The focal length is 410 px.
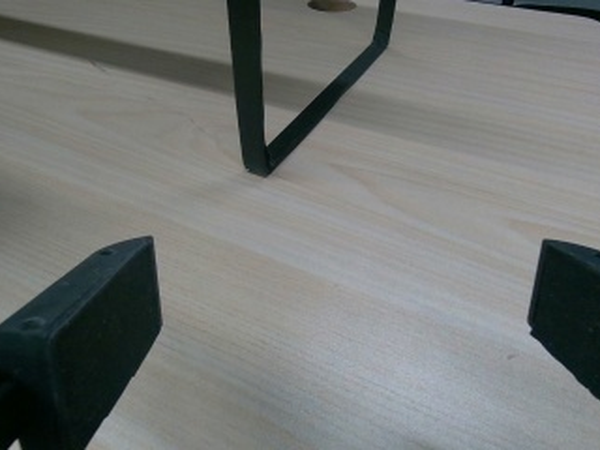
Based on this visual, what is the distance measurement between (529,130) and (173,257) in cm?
14.6

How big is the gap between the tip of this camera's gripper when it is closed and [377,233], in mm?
14

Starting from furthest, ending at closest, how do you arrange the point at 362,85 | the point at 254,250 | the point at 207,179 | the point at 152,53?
the point at 152,53 > the point at 362,85 > the point at 207,179 > the point at 254,250

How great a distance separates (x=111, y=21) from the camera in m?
0.254

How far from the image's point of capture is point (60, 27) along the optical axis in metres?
0.244

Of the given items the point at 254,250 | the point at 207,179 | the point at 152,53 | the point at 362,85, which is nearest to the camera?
the point at 254,250

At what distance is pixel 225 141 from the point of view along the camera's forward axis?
15.4 cm

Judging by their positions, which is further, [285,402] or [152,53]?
[152,53]

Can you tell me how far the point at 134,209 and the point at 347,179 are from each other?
0.069 metres

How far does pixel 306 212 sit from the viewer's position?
4.91 inches

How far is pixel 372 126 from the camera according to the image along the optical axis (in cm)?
16.3

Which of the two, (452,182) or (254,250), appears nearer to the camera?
(254,250)

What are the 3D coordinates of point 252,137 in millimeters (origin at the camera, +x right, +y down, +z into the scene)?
(-15, -27, 127)

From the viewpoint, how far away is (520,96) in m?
0.186

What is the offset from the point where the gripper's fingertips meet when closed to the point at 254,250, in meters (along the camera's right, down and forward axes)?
(-0.023, 0.001, 0.001)

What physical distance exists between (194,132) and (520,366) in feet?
0.431

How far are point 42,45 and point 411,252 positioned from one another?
0.751ft

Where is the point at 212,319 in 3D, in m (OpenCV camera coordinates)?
(-0.020, 0.022, 0.096)

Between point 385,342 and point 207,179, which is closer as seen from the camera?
point 385,342

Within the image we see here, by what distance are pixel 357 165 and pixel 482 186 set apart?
0.043 m

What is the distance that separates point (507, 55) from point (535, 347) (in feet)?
0.622

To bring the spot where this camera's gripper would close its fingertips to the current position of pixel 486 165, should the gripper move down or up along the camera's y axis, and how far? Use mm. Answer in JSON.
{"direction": "up", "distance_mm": 28}

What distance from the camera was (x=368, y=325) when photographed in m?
0.096

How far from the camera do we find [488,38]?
0.243 m

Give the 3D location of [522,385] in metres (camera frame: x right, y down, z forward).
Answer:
(0.047, 0.034, 0.085)

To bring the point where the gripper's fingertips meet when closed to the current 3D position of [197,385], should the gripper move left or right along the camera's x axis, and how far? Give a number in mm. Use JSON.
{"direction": "left", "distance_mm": 31}

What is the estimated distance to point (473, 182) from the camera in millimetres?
137
